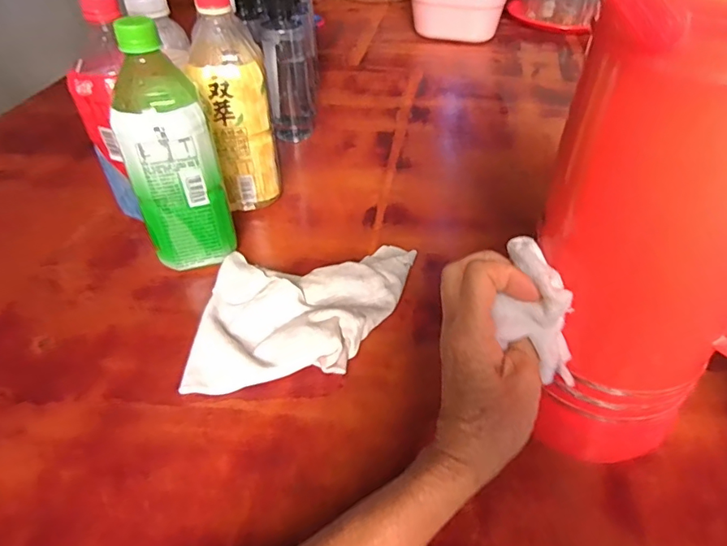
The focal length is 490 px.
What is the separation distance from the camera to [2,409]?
1.302 ft

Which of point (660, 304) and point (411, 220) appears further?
point (411, 220)

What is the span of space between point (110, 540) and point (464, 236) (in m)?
0.401

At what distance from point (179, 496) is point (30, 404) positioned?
0.154m

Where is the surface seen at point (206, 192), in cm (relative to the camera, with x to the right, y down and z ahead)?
(-13.8, -7.2, 45.2)

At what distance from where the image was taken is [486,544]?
30.7 centimetres

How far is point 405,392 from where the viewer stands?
396 mm

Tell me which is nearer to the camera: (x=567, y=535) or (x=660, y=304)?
(x=660, y=304)

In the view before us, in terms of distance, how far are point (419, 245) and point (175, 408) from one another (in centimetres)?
27.9

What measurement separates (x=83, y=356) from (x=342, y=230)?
26.9cm

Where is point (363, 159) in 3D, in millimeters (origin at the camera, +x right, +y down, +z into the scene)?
(2, -153, 664)

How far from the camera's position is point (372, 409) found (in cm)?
38.5

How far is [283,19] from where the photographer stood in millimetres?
615

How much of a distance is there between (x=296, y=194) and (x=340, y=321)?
0.246 metres

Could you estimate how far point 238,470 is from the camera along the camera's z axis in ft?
1.153

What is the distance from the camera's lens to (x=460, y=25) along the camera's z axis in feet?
3.423

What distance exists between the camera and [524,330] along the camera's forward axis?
0.947 feet

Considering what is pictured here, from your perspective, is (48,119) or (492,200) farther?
(48,119)

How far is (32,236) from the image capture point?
1.828 feet

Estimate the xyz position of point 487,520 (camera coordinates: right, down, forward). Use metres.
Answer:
(0.081, 0.160, 0.316)

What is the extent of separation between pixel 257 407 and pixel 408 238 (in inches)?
9.56

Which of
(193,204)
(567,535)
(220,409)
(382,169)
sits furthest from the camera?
(382,169)

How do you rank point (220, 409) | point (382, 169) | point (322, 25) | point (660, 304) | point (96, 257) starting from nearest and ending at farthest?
point (660, 304), point (220, 409), point (96, 257), point (382, 169), point (322, 25)
